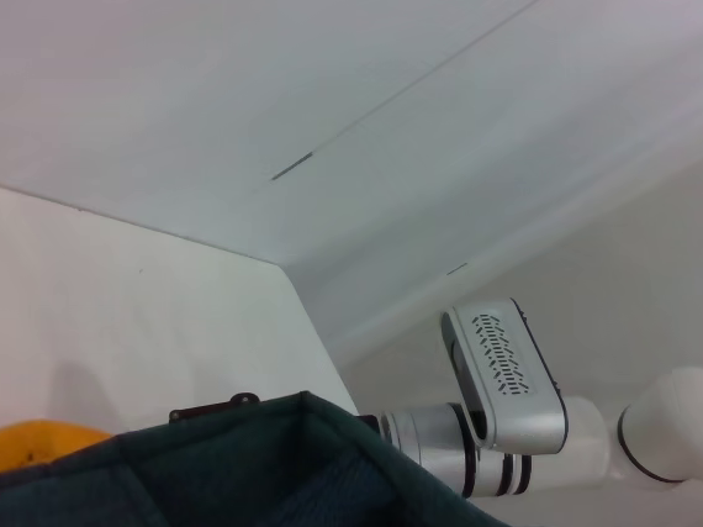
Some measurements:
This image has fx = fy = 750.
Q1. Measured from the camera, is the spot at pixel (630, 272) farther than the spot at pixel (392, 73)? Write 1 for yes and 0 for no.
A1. 1

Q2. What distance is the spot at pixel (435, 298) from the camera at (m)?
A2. 1.42 m

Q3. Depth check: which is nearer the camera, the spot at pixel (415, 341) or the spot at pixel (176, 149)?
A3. the spot at pixel (176, 149)

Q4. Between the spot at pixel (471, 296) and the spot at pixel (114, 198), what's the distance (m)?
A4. 1.07 m

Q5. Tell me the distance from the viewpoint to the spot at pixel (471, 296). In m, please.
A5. 1.54 m

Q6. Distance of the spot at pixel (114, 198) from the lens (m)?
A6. 0.56 m

